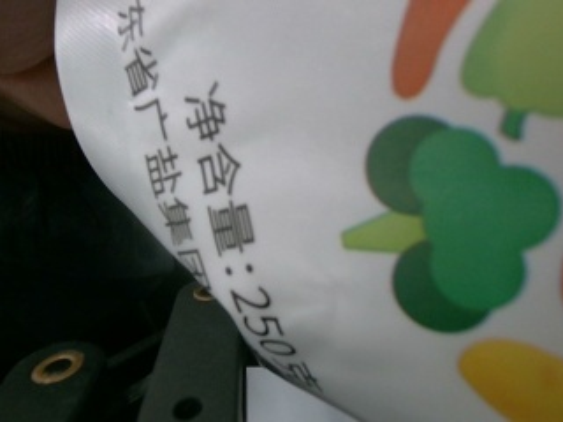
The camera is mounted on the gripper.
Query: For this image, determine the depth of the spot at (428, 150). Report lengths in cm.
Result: 4.9 cm
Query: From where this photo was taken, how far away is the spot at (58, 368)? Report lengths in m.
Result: 0.069 m
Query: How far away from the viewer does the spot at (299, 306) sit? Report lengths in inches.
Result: 2.5 in
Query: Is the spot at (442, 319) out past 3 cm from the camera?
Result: yep
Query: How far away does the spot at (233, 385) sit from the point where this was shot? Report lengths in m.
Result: 0.062 m
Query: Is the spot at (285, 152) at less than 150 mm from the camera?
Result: yep
